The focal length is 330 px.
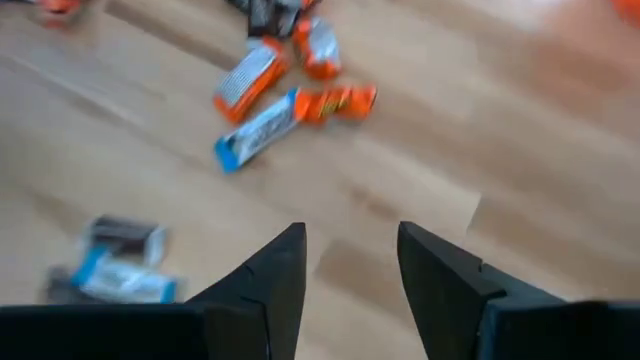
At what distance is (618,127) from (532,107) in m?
0.076

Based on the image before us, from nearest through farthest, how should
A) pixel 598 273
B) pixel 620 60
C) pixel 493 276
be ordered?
1. pixel 493 276
2. pixel 598 273
3. pixel 620 60

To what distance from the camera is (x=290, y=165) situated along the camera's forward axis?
0.303 metres

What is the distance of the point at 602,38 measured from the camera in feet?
0.997

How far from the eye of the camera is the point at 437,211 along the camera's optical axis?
28.8 cm

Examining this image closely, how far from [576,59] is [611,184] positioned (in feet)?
0.386

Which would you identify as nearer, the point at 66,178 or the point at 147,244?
the point at 147,244

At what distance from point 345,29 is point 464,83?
125 mm

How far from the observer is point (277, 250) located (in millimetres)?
82

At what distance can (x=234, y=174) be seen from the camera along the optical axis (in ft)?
1.004

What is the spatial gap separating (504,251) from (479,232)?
0.026 m

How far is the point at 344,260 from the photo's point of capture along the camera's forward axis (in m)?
0.288

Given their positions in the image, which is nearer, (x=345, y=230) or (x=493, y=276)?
(x=493, y=276)

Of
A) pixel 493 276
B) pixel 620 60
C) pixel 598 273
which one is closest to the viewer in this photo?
pixel 493 276

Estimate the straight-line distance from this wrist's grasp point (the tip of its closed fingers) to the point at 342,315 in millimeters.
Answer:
199

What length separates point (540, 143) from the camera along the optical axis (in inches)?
11.36

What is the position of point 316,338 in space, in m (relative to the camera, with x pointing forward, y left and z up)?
(0.281, 0.008, -0.137)

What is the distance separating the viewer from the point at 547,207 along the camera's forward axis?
0.922ft

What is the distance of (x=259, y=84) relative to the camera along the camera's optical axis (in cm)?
30.5

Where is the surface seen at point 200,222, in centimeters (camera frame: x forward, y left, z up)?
(30.2, 11.7, -3.9)

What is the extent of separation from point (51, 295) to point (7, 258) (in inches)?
2.60

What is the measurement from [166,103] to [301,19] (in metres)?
0.158

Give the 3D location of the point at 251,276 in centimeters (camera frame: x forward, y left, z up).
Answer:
(6.8, 1.6, -2.0)

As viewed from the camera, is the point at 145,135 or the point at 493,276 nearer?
the point at 493,276

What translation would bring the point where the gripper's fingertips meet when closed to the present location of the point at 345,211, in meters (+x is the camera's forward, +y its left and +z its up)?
(0.185, -0.008, -0.010)

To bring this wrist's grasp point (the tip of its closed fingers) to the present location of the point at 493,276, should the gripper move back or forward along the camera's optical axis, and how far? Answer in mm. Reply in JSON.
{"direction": "back", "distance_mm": 42}

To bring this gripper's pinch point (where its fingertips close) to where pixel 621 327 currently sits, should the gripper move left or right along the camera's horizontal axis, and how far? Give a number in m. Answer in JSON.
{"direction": "right", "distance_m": 0.022}
